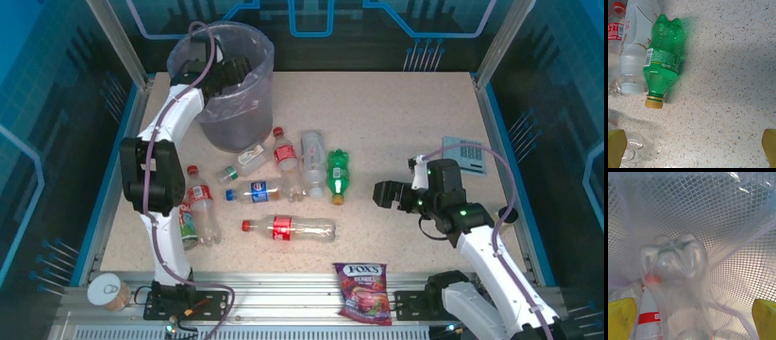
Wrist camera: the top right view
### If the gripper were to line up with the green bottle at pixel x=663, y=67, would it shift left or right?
Left.

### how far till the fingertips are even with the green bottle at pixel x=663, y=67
139 mm.

